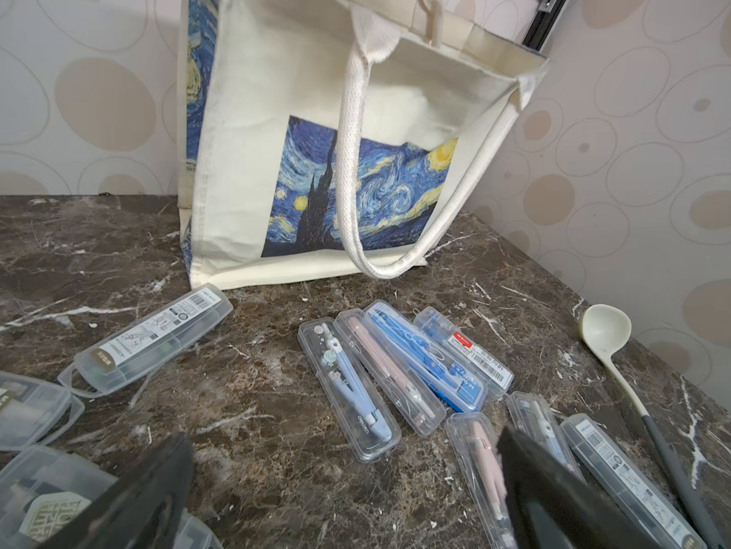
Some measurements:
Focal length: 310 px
### Pixel column 292, row 325 to pixel column 694, row 97, how far (mm)? Roughly is fine.
724 mm

### Is pixel column 694, row 97 further away from the camera than pixel column 555, row 523?
yes

### Estimate depth: pixel column 422, row 159. Measure in mm. Roughly is fine.
326 mm

### how far away is pixel column 103, row 91 from the camera in this shot
Measure in mm. Roughly is fine.
360 mm

